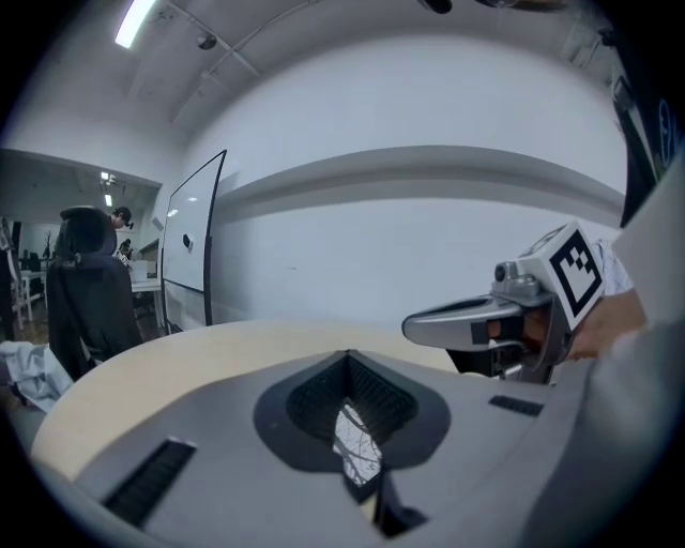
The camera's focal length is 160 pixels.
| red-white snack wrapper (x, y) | Not in view |
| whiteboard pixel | [193, 247] |
